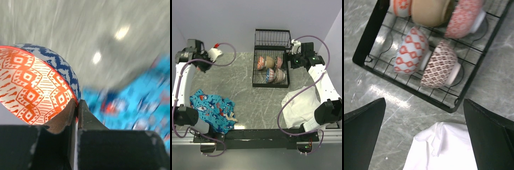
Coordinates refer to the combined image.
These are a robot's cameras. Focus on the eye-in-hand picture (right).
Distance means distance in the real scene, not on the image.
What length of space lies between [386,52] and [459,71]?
21.7 cm

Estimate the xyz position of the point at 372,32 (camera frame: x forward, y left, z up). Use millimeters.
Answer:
(358, 148, 138)

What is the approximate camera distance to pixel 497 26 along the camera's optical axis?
1.021 feet

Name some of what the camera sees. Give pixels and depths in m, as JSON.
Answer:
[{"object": "rack", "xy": [365, 58], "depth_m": 0.414}]

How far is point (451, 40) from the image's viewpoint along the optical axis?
0.371m

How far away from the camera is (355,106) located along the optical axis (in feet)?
1.416

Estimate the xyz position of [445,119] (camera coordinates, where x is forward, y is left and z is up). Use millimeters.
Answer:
(386, -45, -97)

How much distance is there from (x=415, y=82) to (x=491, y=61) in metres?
0.212

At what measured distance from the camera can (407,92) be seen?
15.84 inches

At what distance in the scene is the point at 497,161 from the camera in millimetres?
76

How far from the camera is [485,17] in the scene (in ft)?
1.142

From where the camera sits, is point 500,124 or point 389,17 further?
point 389,17

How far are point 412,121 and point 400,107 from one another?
0.052 meters

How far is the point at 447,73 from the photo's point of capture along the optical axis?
27.7 centimetres

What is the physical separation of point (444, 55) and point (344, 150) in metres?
0.226

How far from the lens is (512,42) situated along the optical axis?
348mm

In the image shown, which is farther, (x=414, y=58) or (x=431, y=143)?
(x=431, y=143)

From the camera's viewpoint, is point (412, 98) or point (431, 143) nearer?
point (431, 143)
